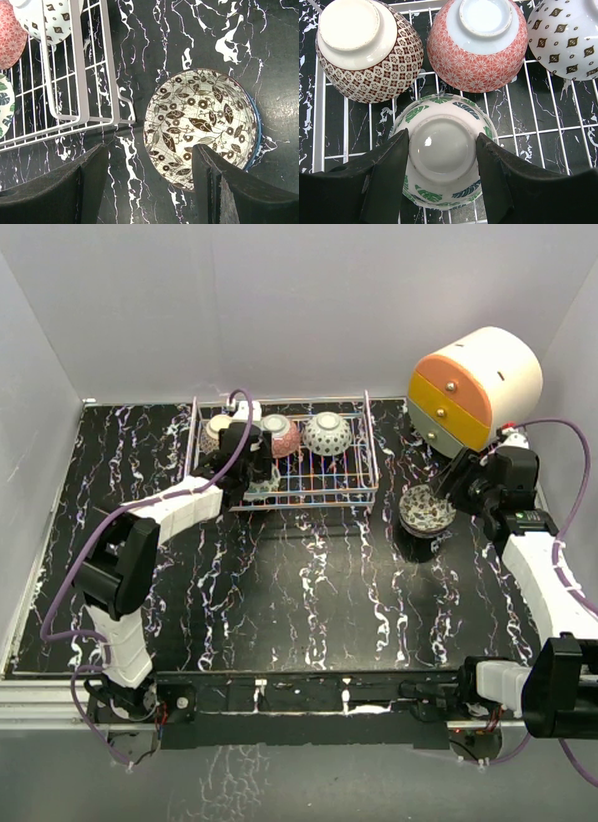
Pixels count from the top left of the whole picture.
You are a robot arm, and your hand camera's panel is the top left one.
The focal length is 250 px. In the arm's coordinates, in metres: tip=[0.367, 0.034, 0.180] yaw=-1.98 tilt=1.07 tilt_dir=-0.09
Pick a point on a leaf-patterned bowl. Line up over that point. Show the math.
Leaf-patterned bowl: pixel (201, 127)
Spot straight below the gripper: (221, 146)
Gap right in the image ≈ -0.016 m
Gap up in the image ≈ 0.021 m
Image right, in the arm's axes = (cos(yaw), sin(yaw)) = (cos(-1.98), sin(-1.98)) = (-0.398, -0.917)
Image up, in the arm's axes = (-sin(yaw), cos(yaw)) = (0.917, -0.398)
Move = gap right × image right + gap up × image up = -0.016 × (-0.398, -0.917) + 0.021 × (0.917, -0.398) = (0.026, 0.006) m
Goal = tip + move = (0.367, 0.034) + (0.026, 0.006) = (0.393, 0.040) m
Distance to move = √(0.026² + 0.006²) = 0.027 m
Lined up already (within 0.02 m)? 0.027 ≥ 0.02, so no
